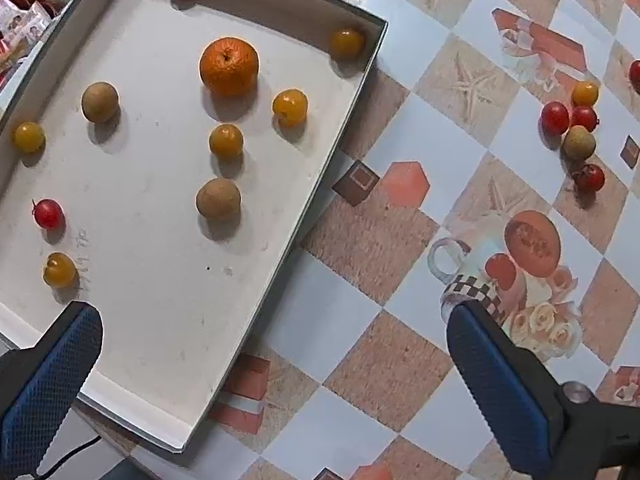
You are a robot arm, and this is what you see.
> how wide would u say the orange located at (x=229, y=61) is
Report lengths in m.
0.04
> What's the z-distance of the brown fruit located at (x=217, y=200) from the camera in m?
0.23
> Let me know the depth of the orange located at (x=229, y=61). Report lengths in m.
0.24
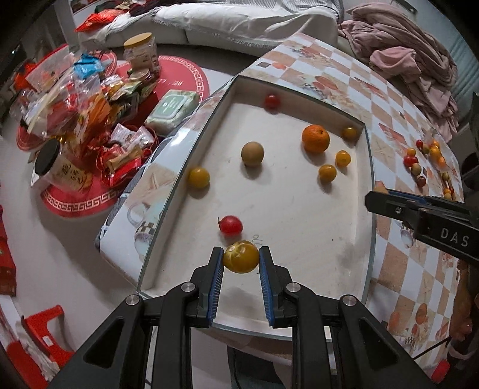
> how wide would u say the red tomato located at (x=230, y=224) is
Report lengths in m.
0.02
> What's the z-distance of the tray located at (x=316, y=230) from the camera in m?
0.19
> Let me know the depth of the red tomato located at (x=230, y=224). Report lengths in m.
0.16
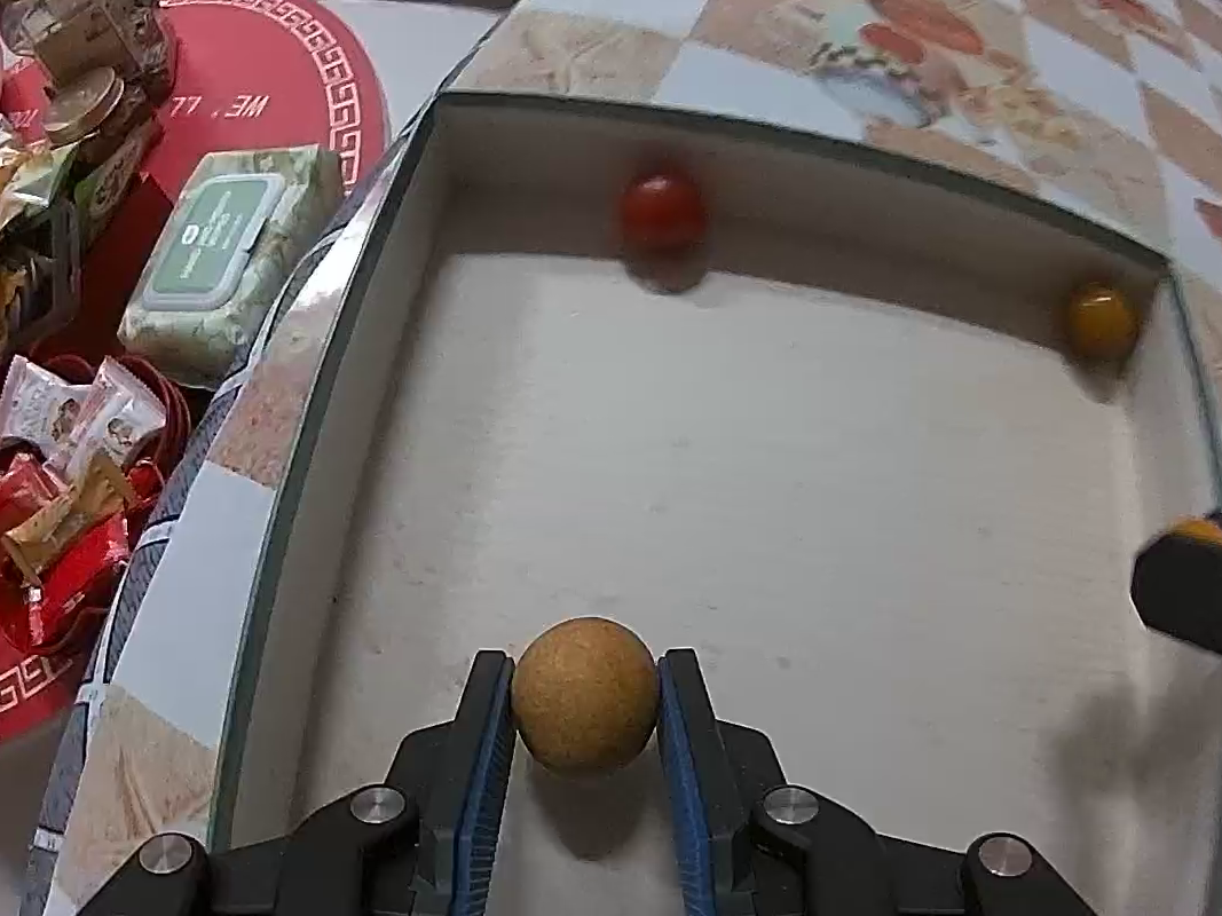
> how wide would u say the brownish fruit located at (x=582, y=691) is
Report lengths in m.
0.02
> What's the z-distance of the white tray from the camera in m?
0.15
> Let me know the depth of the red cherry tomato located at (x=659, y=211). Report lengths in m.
0.16
